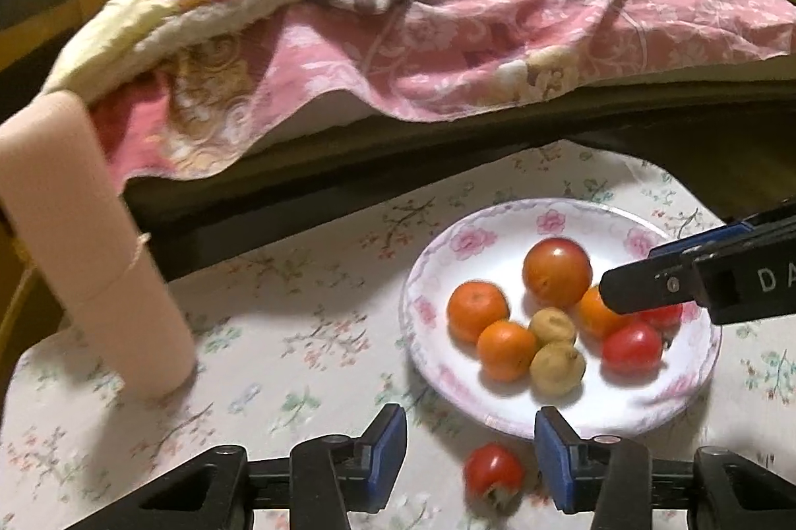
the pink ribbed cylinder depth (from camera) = 18.2 centimeters
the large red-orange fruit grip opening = 4.1 centimeters
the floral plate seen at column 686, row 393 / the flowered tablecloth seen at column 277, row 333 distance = 24.2 centimeters
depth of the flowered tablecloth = 29.9 centimeters
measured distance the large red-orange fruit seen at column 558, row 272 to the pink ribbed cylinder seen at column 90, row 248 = 24.9 centimeters
